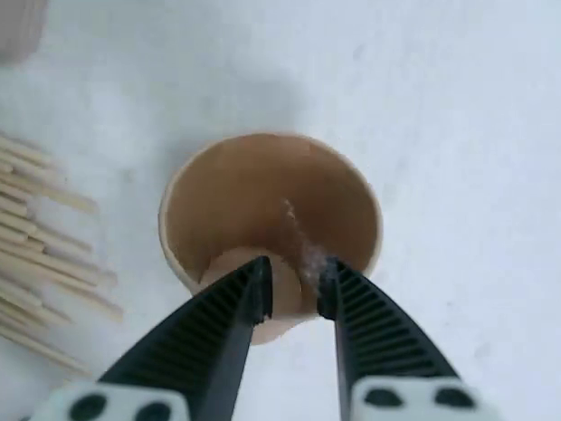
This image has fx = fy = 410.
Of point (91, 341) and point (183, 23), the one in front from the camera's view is point (183, 23).
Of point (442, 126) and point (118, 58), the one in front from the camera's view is point (118, 58).
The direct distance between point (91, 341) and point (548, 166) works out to 28.5 centimeters.
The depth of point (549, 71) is 21.2 centimeters.
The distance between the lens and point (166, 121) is 20.3 centimeters.
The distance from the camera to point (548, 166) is 23.2 centimeters.
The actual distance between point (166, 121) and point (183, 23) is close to 4.6 centimeters.
